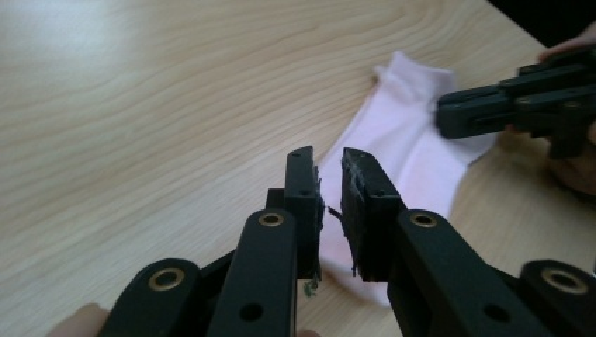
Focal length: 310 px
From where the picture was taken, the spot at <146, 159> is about 5.3 inches away.
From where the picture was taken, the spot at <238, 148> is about 6.1 inches away.
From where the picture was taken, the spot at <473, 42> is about 13.3 inches away.
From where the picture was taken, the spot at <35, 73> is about 5.5 inches away.
